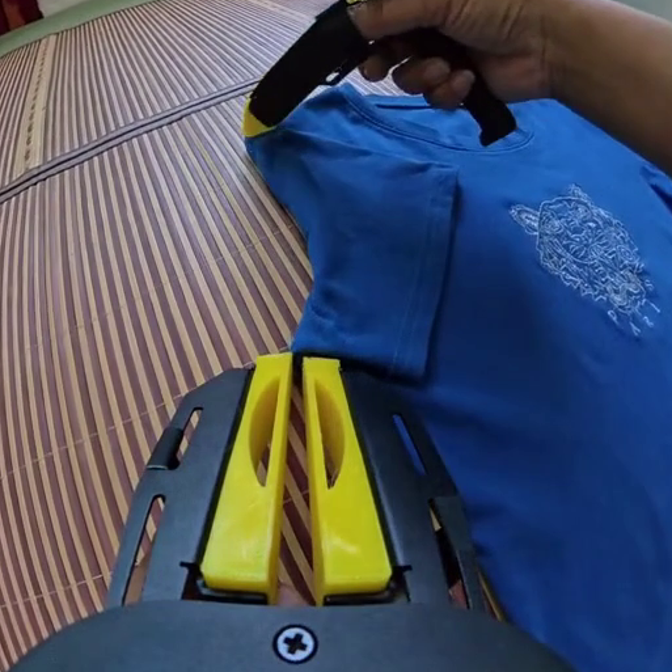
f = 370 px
hey which is further back, the surface at column 89, row 377 or the surface at column 28, row 245 surface at column 28, row 245
hey which is further back, the surface at column 254, row 181 or the surface at column 597, row 438 surface at column 254, row 181
hey which is further back, the surface at column 89, row 381 or the surface at column 224, row 202 surface at column 224, row 202
Work out how far the surface at column 570, row 242 is from the camera's viewpoint. Measure in inches. Number only. 13.4
